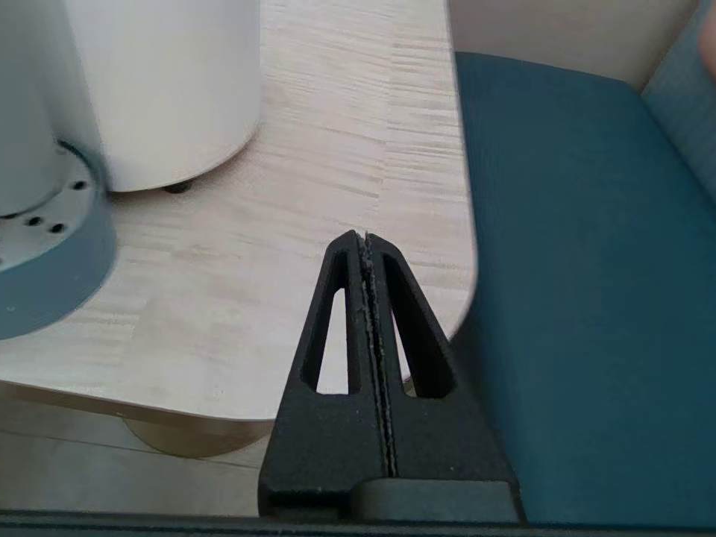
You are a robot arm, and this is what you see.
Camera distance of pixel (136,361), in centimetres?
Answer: 24.2 cm
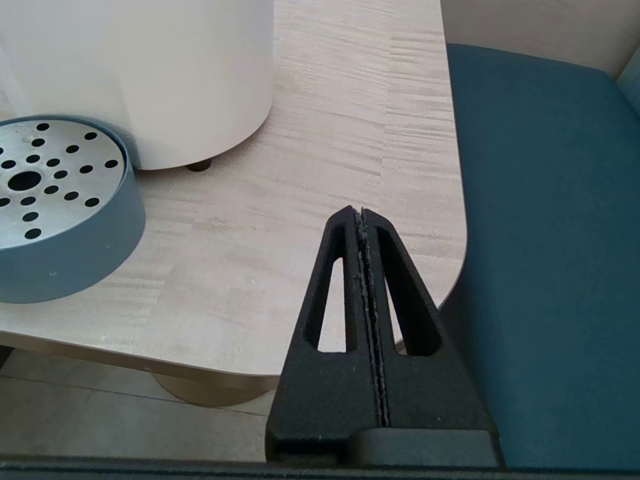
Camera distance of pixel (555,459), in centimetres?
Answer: 43.1 cm
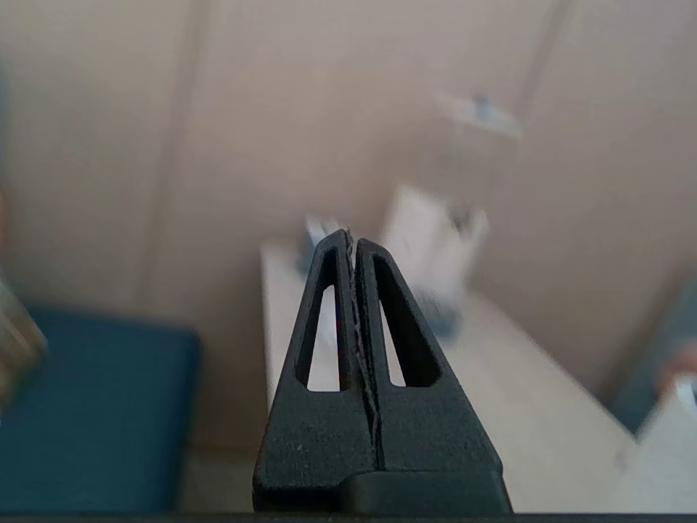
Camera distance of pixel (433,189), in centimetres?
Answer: 116.8 cm
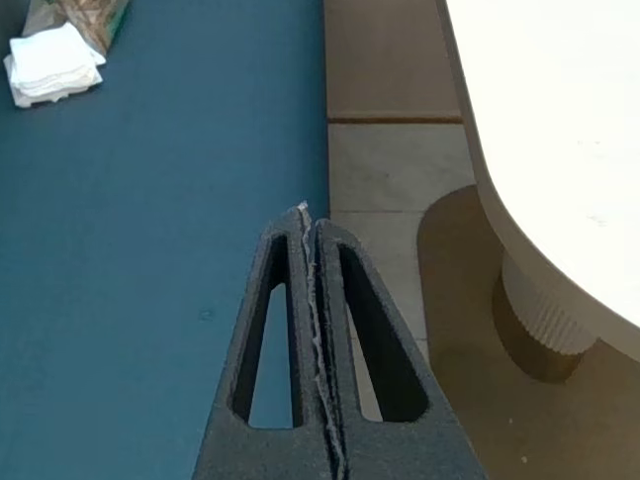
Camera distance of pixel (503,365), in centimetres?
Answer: 119.7 cm
